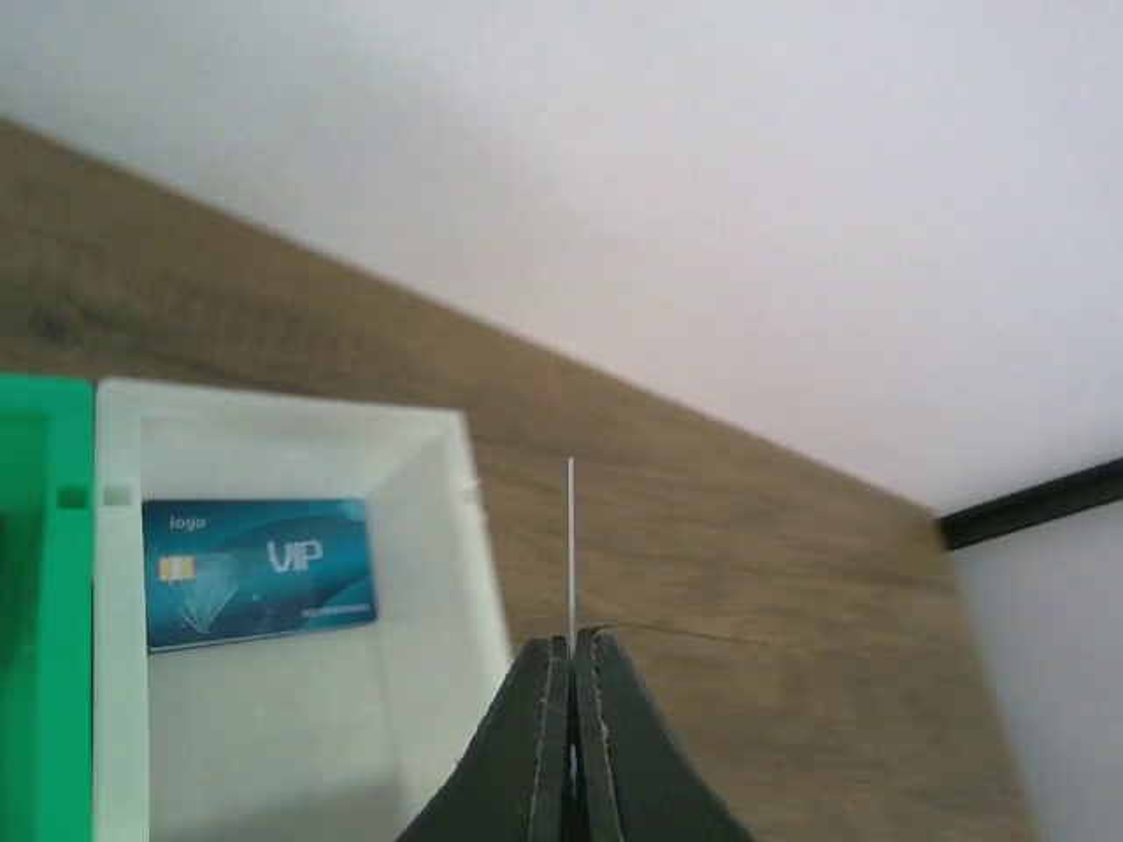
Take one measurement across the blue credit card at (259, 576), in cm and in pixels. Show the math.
Physical size ≈ 5.2 cm
Opposite edges: (256, 502), (262, 637)
Size in pixels = √((262 − 256)² + (637 − 502)²) = 135 px
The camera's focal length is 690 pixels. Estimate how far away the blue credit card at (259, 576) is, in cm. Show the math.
Distance from the camera = focal length × physical size ÷ size in pixels = 690 × 5.2 ÷ 135 = 26.6 cm
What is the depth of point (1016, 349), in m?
0.471
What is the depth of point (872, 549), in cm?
59.6
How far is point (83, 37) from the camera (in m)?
0.265
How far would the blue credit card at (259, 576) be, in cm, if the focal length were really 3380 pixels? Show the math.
Distance from the camera = focal length × physical size ÷ size in pixels = 3380 × 5.2 ÷ 135 = 130.2 cm
